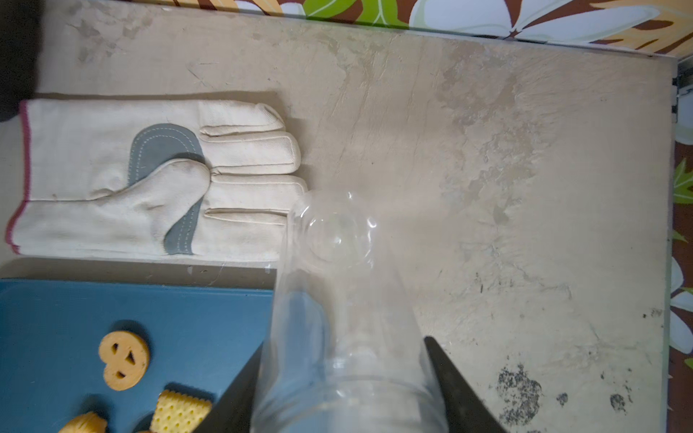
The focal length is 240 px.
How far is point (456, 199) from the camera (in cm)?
24.3
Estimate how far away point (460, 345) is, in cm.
24.1
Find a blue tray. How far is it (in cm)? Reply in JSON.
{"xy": [203, 328], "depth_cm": 22.1}
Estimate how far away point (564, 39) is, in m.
0.262
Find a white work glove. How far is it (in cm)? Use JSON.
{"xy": [133, 190], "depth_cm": 21.0}
